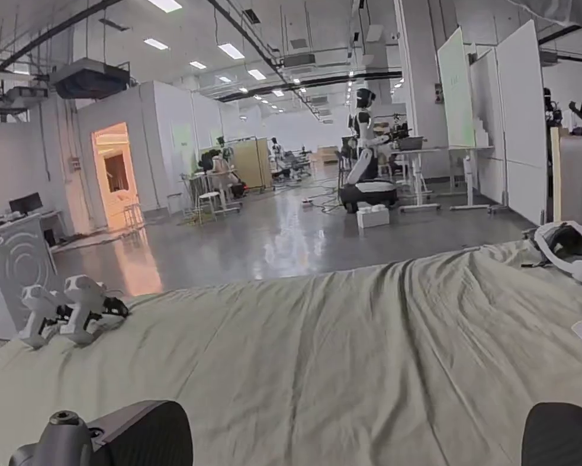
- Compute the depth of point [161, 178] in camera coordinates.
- roughly 672.7 cm
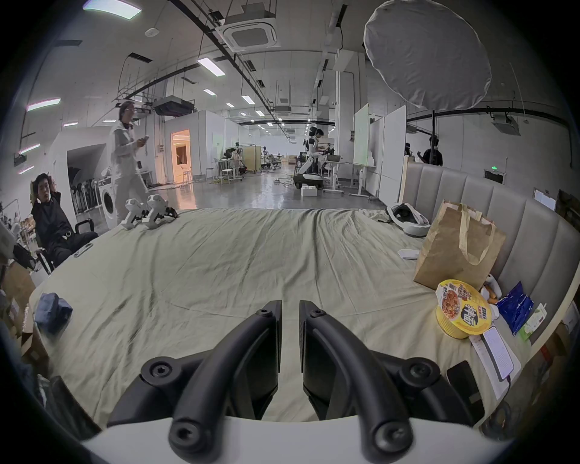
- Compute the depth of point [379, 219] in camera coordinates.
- roughly 86.7 cm
